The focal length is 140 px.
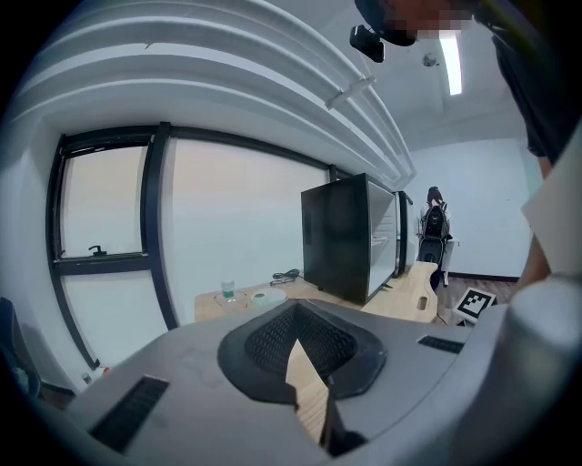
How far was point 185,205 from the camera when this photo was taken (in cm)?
75.6

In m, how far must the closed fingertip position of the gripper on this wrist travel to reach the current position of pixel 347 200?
0.44

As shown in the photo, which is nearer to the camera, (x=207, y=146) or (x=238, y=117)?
(x=238, y=117)

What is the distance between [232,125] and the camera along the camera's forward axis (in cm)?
77.0

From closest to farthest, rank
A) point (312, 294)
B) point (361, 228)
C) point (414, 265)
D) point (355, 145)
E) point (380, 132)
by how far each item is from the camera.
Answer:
point (361, 228), point (312, 294), point (414, 265), point (380, 132), point (355, 145)

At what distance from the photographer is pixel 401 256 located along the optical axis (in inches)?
25.48

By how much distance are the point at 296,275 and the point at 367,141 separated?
1716 mm

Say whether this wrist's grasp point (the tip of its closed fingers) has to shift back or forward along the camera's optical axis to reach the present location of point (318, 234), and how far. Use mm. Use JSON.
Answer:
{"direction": "forward", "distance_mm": 494}

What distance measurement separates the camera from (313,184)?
1429 millimetres

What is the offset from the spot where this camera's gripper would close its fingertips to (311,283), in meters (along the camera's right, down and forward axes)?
(0.083, 0.203, 0.555)

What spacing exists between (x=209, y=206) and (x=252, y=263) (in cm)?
52.5

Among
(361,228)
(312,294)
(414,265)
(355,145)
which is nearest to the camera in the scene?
(361,228)

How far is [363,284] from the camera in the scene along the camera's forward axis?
44.2 centimetres

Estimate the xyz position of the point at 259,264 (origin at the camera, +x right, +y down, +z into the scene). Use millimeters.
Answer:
(-269, 254, 1066)

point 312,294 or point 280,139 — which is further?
point 280,139

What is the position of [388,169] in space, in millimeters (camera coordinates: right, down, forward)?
(1679, -1108, 2017)

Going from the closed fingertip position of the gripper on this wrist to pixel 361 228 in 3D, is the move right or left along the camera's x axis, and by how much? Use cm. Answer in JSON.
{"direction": "right", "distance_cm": 22.4}

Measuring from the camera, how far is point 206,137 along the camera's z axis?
2.550ft

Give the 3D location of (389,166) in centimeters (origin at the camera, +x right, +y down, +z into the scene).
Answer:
(162.0, -112.1, 190.9)

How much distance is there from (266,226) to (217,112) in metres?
0.88

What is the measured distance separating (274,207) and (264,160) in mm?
414

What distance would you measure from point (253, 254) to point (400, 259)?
0.99 metres

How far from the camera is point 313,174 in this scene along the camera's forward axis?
142.9cm

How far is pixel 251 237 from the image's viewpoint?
1.03 m

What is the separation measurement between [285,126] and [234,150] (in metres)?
0.43

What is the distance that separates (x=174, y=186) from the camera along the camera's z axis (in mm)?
707

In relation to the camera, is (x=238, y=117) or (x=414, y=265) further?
(x=414, y=265)
